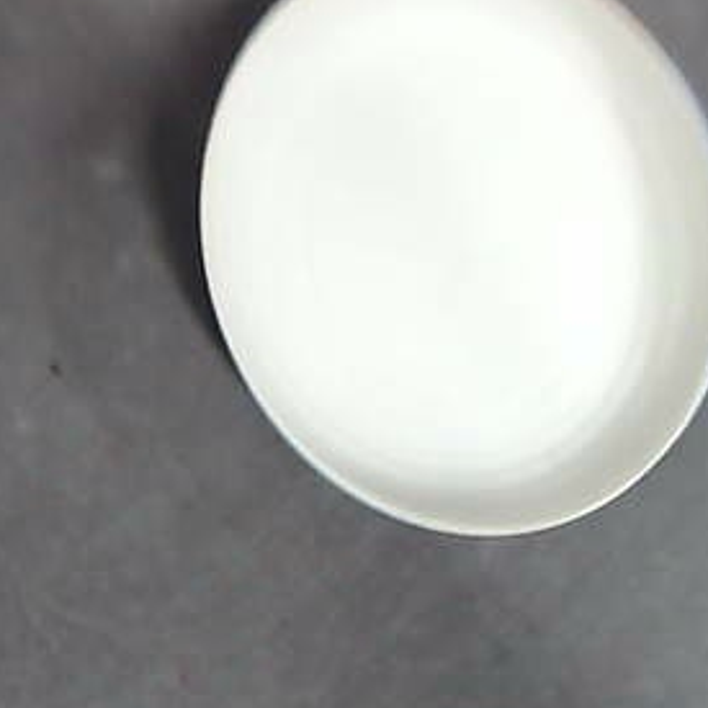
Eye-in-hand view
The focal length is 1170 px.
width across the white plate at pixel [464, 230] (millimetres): 204
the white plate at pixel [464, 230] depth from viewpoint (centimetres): 42.6
